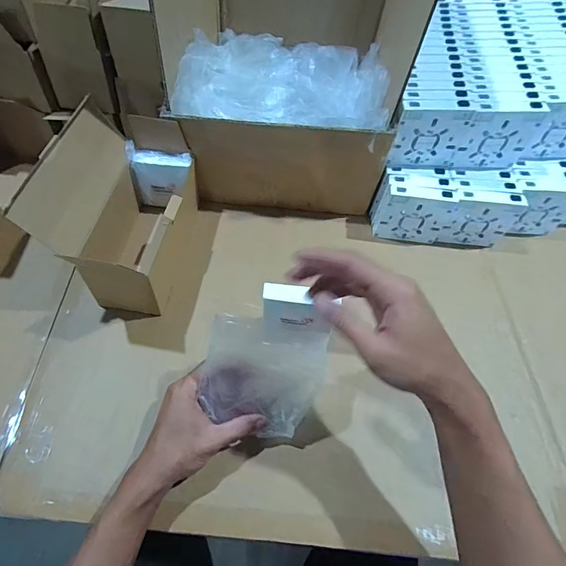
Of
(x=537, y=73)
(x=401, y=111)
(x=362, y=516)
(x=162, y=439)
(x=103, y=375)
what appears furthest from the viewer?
(x=537, y=73)

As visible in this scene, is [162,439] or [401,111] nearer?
[162,439]

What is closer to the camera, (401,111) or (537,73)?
(401,111)

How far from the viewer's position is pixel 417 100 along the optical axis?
0.507m

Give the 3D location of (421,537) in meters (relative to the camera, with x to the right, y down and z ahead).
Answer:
(0.124, 0.238, 0.390)

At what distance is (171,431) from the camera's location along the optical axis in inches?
14.48

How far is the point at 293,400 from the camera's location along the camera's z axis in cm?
39.4

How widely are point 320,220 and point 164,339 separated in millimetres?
297

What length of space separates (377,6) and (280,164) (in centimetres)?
32.8

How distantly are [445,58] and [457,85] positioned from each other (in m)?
0.063

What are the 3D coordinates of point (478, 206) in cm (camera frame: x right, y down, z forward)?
(25.0, -10.2, 55.2)

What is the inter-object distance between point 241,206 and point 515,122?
37.0 centimetres

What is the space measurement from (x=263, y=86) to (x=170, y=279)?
325 mm

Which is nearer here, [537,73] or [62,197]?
[62,197]

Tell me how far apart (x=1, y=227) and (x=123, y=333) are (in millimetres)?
270

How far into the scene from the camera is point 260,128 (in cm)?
50.4

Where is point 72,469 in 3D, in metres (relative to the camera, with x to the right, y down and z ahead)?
(-0.231, 0.203, 0.397)

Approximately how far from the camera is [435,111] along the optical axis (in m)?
0.505

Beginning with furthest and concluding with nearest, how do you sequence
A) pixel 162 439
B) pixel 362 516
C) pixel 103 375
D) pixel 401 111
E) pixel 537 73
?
1. pixel 537 73
2. pixel 401 111
3. pixel 103 375
4. pixel 362 516
5. pixel 162 439

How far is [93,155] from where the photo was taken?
1.510 ft

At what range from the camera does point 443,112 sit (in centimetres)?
50.6

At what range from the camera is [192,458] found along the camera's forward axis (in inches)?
14.22

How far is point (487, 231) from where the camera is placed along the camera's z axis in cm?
59.1
